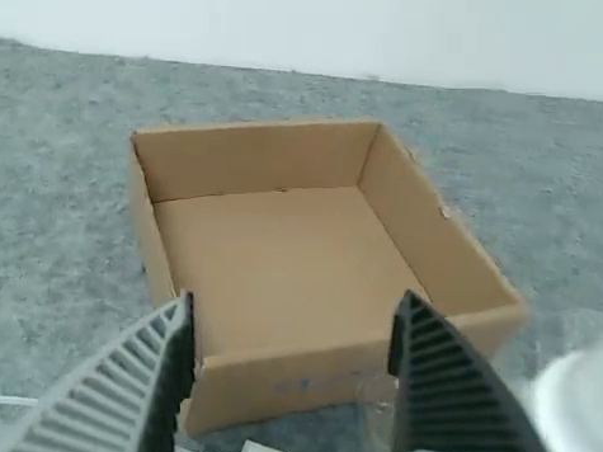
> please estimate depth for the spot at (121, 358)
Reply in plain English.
The spot at (121, 358) has a depth from the camera of 10.3 cm.
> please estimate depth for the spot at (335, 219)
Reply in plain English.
The spot at (335, 219) has a depth from the camera of 45.1 cm.
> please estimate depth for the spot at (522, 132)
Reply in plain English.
The spot at (522, 132) has a depth from the camera of 57.0 cm.
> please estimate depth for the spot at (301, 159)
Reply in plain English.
The spot at (301, 159) has a depth from the camera of 44.1 cm.
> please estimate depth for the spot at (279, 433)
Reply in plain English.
The spot at (279, 433) has a depth from the camera of 30.7 cm.
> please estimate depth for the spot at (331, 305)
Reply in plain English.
The spot at (331, 305) has a depth from the camera of 39.1 cm.
